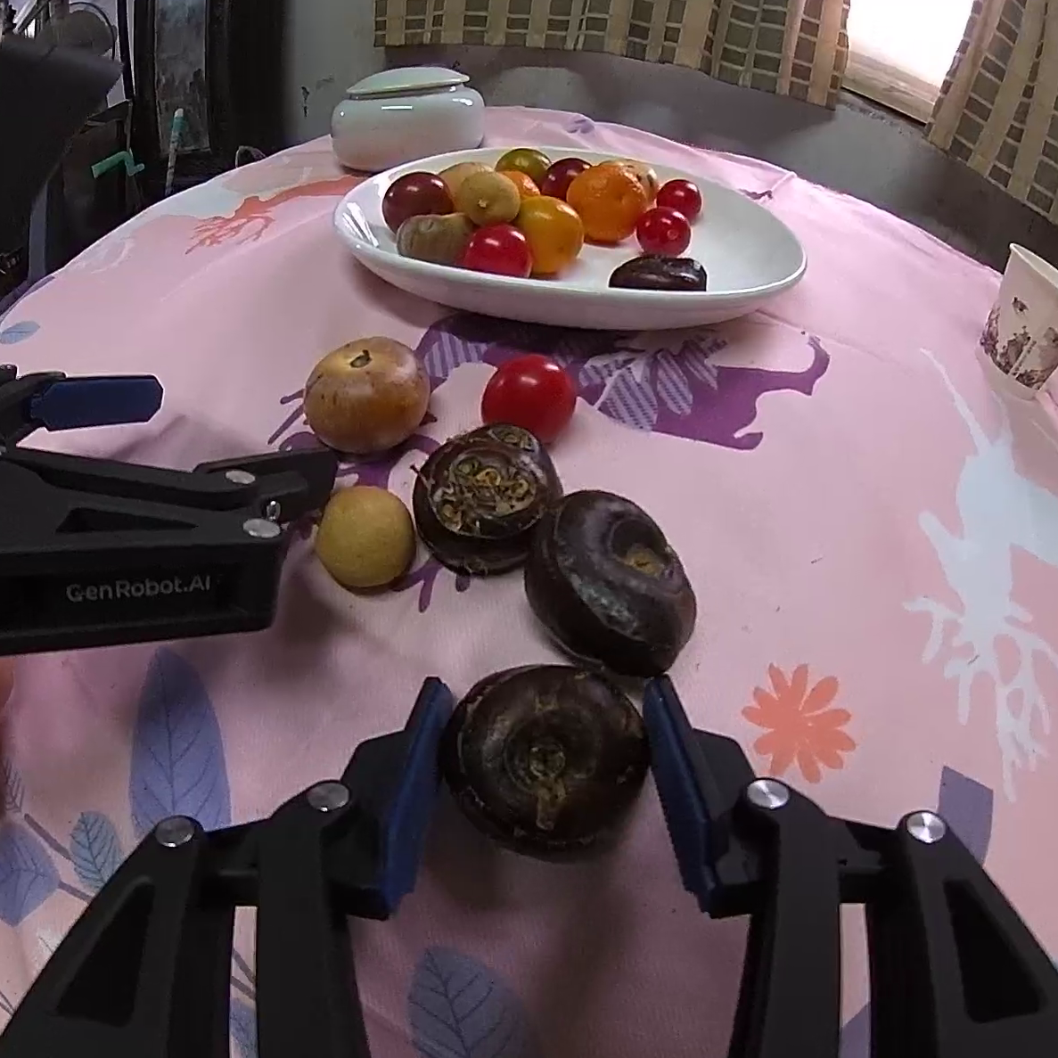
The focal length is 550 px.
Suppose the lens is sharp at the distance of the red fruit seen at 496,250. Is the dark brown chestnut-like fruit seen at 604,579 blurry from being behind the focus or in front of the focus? In front of the focus.
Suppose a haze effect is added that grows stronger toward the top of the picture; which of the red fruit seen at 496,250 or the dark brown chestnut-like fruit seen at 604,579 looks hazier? The red fruit.
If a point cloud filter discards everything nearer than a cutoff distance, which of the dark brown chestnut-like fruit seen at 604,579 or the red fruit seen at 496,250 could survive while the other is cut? The red fruit.
